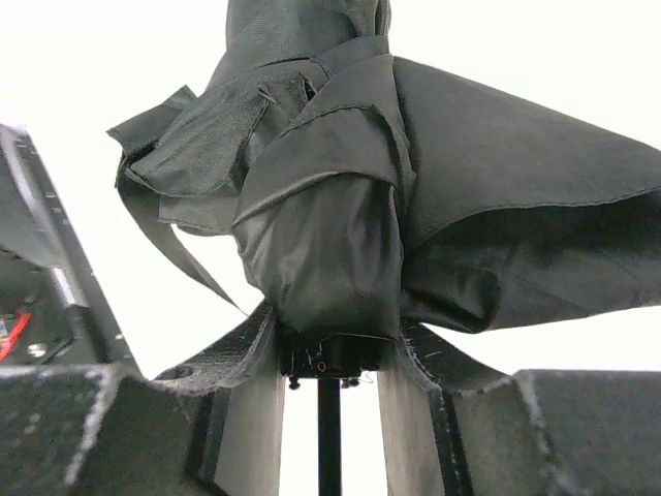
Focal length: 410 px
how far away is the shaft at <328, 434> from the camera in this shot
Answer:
124 millimetres
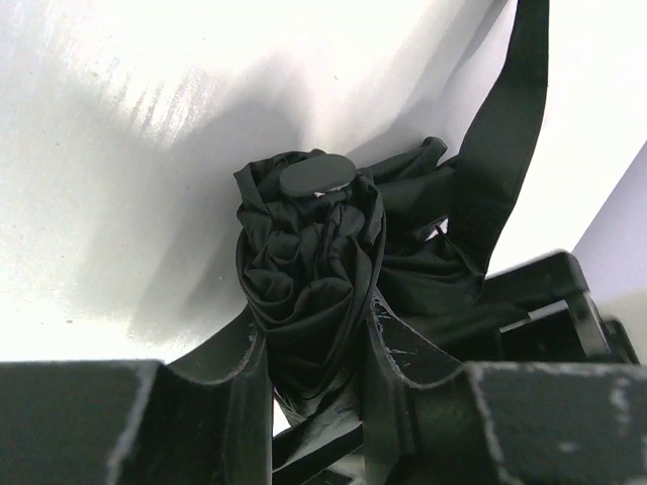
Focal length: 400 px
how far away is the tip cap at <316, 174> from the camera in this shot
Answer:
114 millimetres
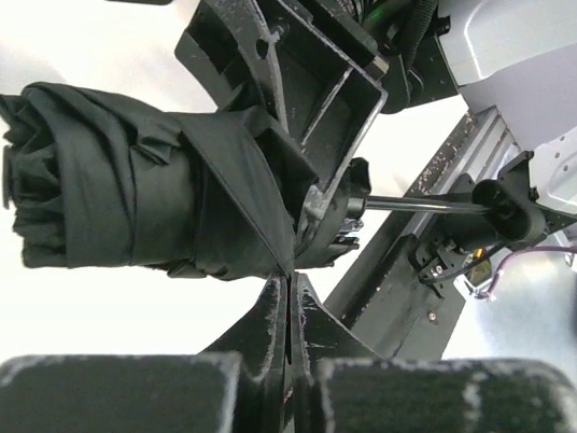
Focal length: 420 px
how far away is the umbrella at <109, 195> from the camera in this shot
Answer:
137 millimetres
